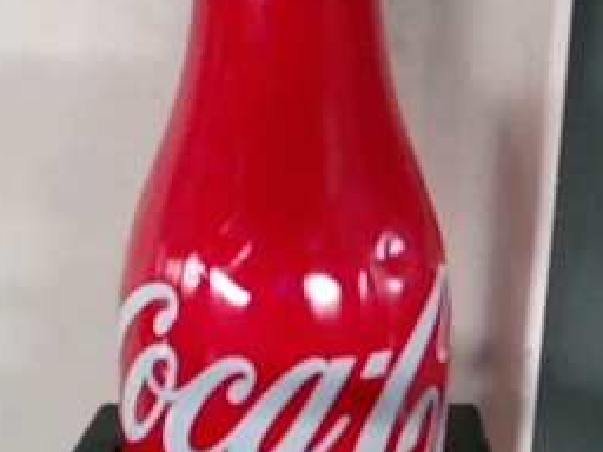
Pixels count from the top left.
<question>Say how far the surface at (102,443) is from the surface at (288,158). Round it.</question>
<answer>0.05 m</answer>
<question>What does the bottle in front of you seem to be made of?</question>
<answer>It has a smooth, glossy surface that looks like painted metal or plastic, though I can't be sure which.</answer>
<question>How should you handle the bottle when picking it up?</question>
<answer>I should close my grip evenly around its sides, firmly enough that the slick surface doesn't slip but gently enough not to dent it, and keep it upright.</answer>
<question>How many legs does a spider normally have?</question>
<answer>A spider normally has eight legs.</answer>
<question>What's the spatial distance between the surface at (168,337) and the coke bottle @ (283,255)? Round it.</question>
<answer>0.02 m</answer>
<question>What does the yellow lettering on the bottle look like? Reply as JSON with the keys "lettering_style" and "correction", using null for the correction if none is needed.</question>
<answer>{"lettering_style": "flowing, curly script", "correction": "The lettering is white, not yellow."}</answer>
